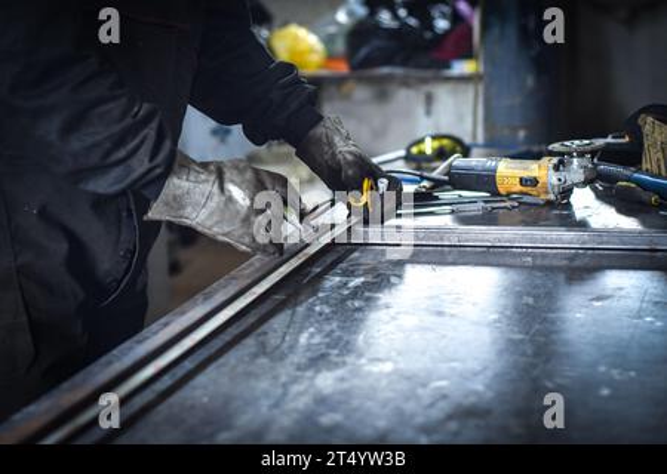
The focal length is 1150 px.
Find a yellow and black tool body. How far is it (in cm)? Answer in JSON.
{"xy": [509, 177], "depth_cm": 232.5}
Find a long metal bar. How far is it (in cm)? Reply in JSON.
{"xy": [194, 338], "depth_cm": 163.8}
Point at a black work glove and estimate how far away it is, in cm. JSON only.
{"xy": [340, 159], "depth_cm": 235.9}
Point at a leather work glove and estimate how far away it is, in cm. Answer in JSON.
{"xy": [226, 202], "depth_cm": 189.7}
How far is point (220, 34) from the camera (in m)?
2.382
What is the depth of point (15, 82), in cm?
181.1
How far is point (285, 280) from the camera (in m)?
1.889
